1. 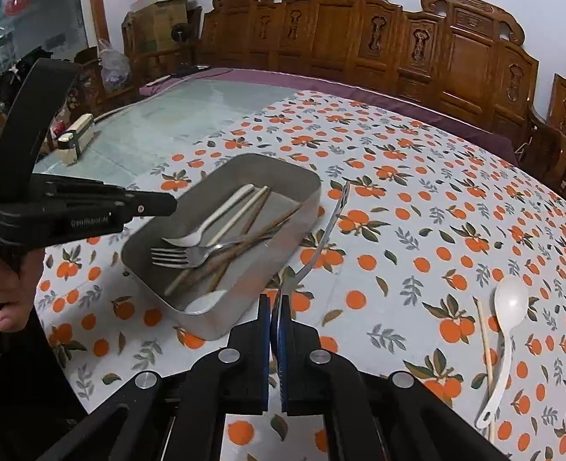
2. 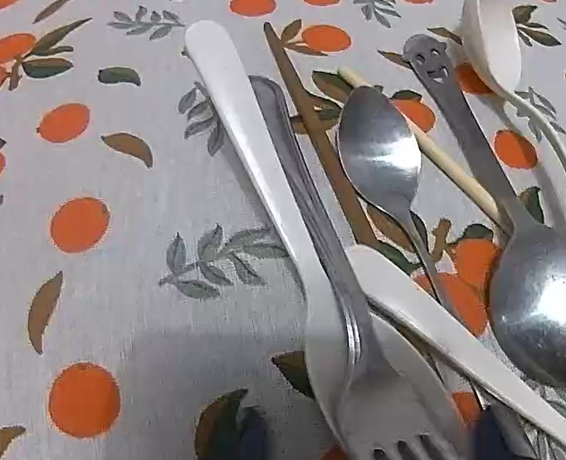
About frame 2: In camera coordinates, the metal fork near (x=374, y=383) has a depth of 0.126 m.
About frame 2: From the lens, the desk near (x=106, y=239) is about 0.155 m away.
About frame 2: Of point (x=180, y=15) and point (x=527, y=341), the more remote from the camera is point (x=180, y=15).
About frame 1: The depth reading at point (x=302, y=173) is 0.302 m.
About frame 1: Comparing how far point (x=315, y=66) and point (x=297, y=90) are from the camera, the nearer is point (x=297, y=90).
